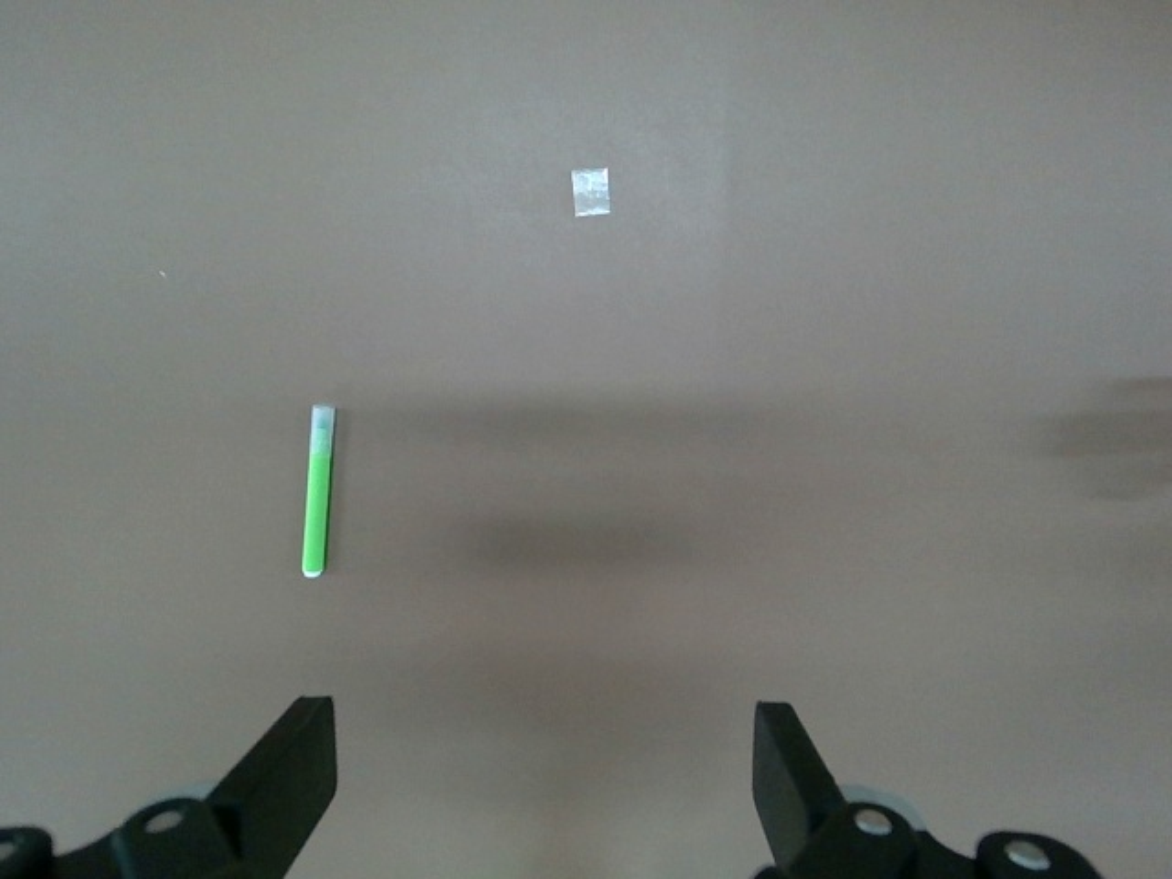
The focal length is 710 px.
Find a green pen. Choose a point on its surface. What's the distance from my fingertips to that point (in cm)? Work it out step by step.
Where the fingertips would meet: at (547, 715), depth: about 16.4 cm
Green pen: at (323, 412), depth: about 51.4 cm
Ahead = object depth - fingertip depth = 51.4 - 16.4 = 35.0 cm
Right of the fingertips: about -18.4 cm
Down from the fingertips: about -8.7 cm
Straight-line distance = sqrt(ahead^2 + right^2 + down^2) = sqrt(35.0^2 + (-18.4)^2 + (-8.7)^2) = 40.5 cm
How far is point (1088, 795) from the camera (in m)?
0.584
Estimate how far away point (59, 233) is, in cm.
48.8
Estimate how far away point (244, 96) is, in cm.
46.6
